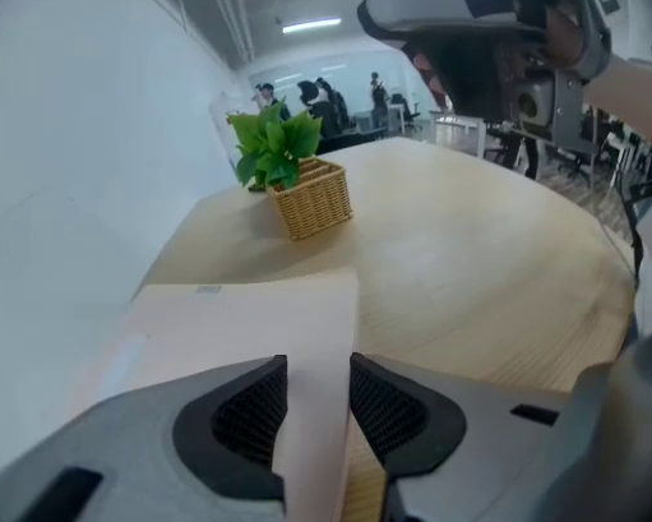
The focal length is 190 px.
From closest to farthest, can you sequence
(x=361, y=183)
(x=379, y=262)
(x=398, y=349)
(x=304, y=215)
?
(x=398, y=349)
(x=379, y=262)
(x=304, y=215)
(x=361, y=183)

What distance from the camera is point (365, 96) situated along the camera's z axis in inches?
122.96

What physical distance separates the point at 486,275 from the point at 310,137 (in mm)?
343

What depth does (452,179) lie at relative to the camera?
1.344 feet

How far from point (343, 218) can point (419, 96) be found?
479.2 cm

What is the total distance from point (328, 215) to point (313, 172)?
3.86 inches

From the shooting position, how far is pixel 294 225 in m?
0.32

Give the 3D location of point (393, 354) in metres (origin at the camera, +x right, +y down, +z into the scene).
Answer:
(0.064, 0.087, 0.167)

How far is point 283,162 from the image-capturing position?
32.0 cm

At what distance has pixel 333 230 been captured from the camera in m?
0.34

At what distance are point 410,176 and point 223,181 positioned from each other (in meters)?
1.23

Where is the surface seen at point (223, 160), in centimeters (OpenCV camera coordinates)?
(-79.3, -79.9, 129.2)

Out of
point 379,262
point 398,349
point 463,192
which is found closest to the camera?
point 398,349

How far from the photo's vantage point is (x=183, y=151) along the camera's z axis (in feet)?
2.36

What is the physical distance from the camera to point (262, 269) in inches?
11.75

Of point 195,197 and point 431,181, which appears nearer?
point 431,181

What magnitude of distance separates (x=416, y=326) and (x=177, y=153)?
1065mm

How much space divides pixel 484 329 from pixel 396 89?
4.62 meters

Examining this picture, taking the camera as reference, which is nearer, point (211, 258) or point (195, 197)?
point (211, 258)

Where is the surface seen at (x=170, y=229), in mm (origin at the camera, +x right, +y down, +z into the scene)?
(-531, -110, 539)

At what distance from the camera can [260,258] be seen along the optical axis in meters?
0.32

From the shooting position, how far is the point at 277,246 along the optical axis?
338 millimetres

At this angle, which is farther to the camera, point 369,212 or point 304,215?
point 369,212
